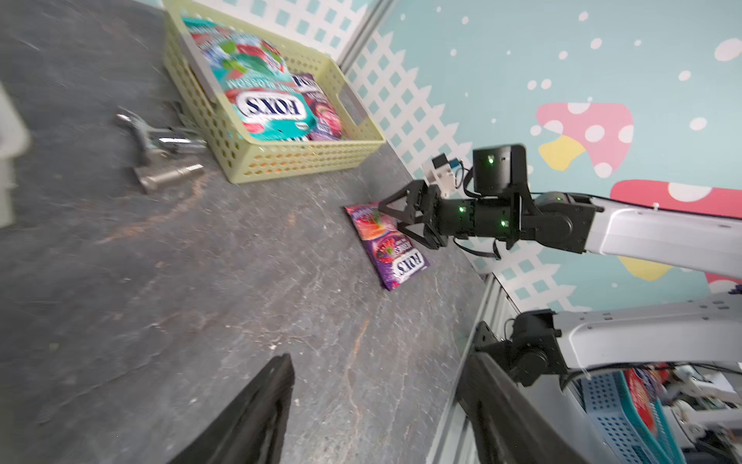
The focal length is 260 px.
Input: Which side of the basket at 251,160 do I nudge, left or right, so it ends up closer to the middle of the image?
A: right
B: left
Output: B: left
Input: Suppose a half-photo thumbnail must exclude the part of the basket at 251,160. Which half, right or left, should it show?
A: right
B: left
Output: A: right
